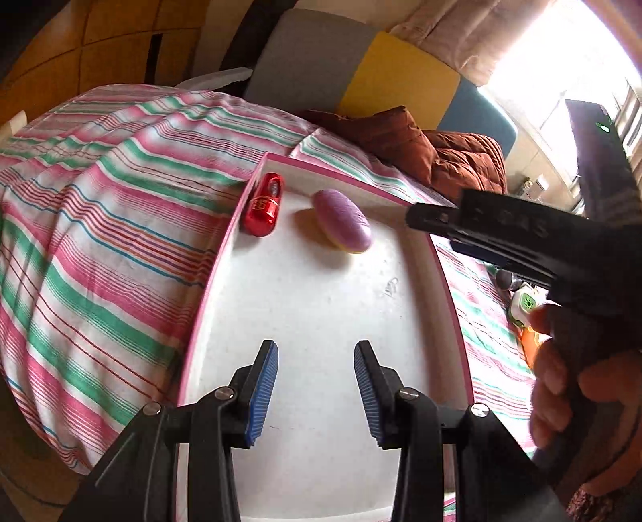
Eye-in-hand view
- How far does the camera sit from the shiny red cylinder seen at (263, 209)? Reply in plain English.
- The shiny red cylinder seen at (263, 209) has a depth from the camera of 7.0 inches.
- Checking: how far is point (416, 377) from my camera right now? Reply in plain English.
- The picture puts point (416, 377) at a depth of 6.7 inches.
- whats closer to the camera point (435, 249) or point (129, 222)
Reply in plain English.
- Of point (435, 249) and point (129, 222), the camera is closer to point (129, 222).
